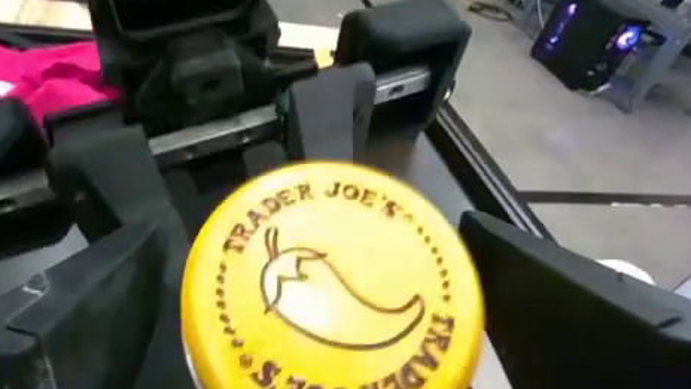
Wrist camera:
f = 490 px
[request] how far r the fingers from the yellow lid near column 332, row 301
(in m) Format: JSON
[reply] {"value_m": 0.031}
